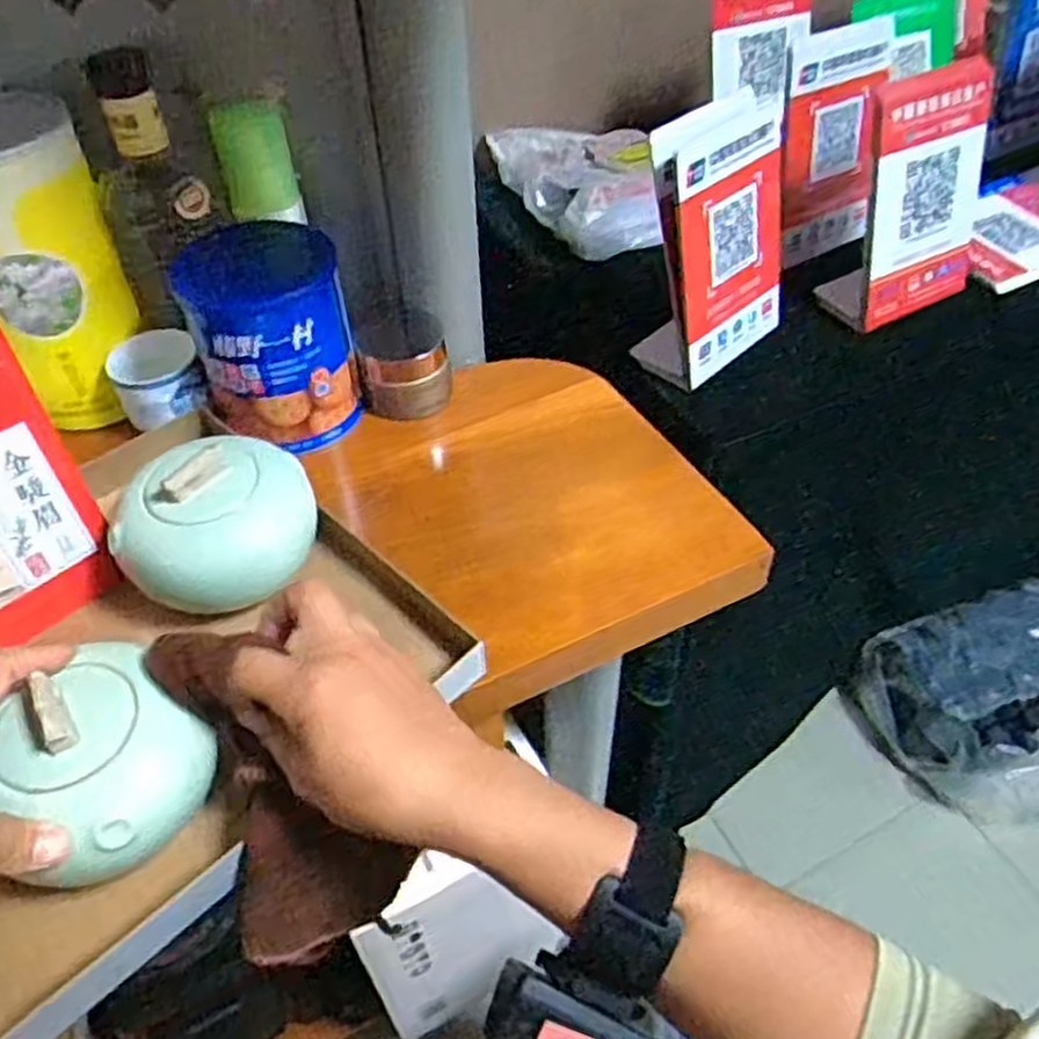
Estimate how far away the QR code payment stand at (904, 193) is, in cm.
65.8
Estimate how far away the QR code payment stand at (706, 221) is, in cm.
60.5
